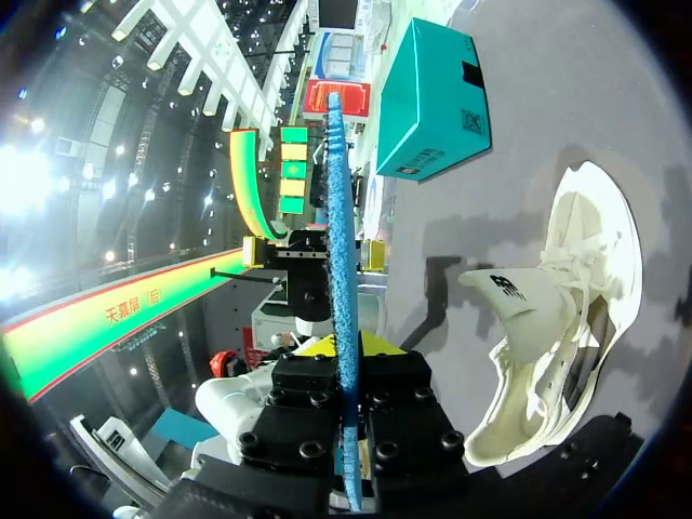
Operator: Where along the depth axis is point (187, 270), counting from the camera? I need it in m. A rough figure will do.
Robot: about 5.4m
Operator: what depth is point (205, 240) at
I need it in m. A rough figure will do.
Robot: about 6.2m
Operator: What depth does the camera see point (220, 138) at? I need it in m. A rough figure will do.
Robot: about 5.9m
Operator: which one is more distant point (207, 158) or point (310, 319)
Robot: point (207, 158)
